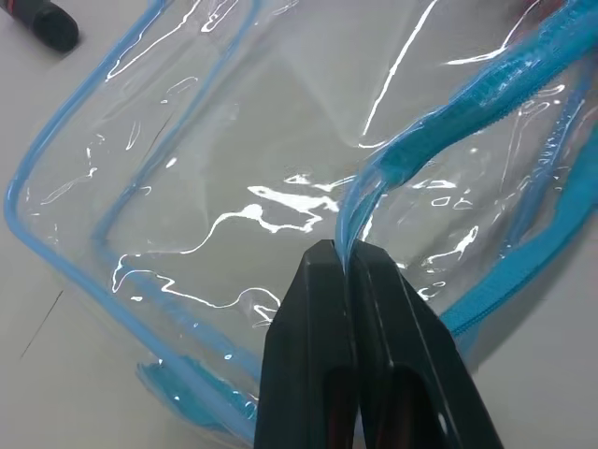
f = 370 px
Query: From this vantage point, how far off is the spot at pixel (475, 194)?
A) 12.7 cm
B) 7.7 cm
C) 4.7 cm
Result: A) 12.7 cm
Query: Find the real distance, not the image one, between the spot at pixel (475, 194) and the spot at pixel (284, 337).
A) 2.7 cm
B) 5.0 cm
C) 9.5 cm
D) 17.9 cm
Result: C) 9.5 cm
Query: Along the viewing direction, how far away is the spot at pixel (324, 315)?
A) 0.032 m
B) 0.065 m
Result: B) 0.065 m
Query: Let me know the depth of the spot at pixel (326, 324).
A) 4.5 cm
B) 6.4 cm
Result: B) 6.4 cm
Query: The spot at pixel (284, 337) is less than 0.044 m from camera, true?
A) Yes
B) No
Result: B) No
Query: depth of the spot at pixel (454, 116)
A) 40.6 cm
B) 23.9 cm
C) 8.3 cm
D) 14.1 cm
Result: C) 8.3 cm
